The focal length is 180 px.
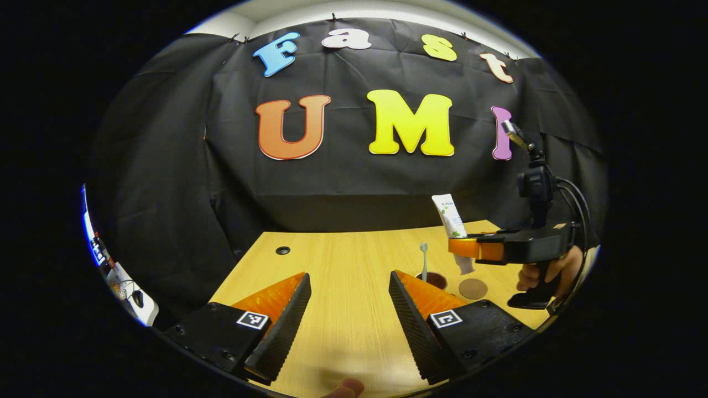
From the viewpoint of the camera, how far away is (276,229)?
0.707m

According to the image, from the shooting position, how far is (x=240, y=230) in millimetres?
663

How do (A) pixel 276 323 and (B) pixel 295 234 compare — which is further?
(B) pixel 295 234

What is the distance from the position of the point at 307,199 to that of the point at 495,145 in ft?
2.947

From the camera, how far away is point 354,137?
610 millimetres

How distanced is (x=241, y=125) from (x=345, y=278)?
73.6 centimetres

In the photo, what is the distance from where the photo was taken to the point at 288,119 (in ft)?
1.919

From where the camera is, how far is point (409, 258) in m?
0.501

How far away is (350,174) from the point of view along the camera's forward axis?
0.639 metres

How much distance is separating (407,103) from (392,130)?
14.7 cm

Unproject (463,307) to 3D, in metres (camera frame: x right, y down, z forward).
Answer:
(0.061, 0.066, 0.067)

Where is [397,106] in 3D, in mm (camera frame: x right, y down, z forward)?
(169, -410, 562)

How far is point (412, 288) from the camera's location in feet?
0.358

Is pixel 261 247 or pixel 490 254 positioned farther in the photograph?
pixel 261 247

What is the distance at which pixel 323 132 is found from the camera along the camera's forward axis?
604 mm

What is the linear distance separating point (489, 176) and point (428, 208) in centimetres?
37.6

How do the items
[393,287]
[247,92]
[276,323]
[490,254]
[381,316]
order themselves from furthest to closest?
[247,92] > [381,316] > [490,254] > [393,287] > [276,323]
